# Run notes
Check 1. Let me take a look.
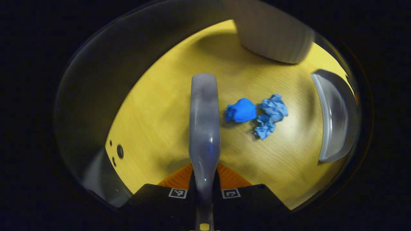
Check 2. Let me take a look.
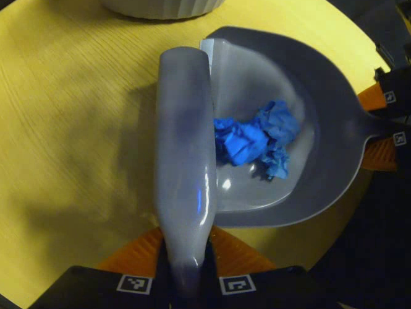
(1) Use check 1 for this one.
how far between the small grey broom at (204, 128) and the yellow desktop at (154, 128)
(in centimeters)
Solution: 14
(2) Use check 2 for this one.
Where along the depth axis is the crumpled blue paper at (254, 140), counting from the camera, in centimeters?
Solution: 17
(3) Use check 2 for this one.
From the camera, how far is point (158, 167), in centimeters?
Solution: 12
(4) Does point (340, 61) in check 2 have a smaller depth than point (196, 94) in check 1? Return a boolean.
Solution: False
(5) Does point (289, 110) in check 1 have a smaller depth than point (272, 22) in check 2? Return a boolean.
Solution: True
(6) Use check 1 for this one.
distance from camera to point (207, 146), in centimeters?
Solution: 11
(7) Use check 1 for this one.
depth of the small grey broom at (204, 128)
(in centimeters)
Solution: 12
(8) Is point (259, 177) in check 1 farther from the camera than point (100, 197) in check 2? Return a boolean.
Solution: False
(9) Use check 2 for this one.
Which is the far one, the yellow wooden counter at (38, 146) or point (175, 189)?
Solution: yellow wooden counter at (38, 146)
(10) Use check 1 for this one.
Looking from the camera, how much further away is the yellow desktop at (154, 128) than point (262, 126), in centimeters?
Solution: 7
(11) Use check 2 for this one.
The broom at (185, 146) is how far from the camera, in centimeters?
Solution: 12
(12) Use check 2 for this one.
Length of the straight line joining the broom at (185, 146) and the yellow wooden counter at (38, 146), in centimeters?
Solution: 16
